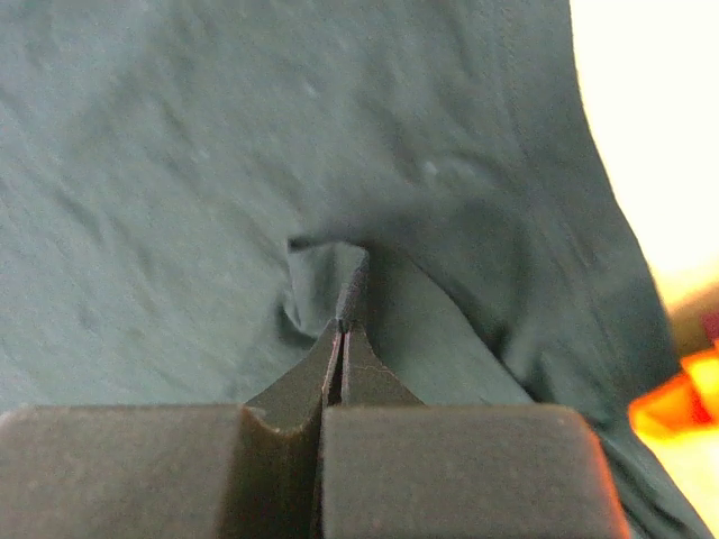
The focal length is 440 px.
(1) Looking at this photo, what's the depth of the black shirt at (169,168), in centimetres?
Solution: 19.8 centimetres, roughly.
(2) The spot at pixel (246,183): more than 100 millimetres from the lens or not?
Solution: yes
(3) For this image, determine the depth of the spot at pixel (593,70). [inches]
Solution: The spot at pixel (593,70) sits about 5.3 inches away.
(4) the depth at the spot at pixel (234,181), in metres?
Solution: 0.190 metres from the camera.
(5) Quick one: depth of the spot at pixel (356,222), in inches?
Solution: Roughly 7.0 inches from the viewpoint.
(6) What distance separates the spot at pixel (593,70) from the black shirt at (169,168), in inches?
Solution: It comes to 6.8 inches.
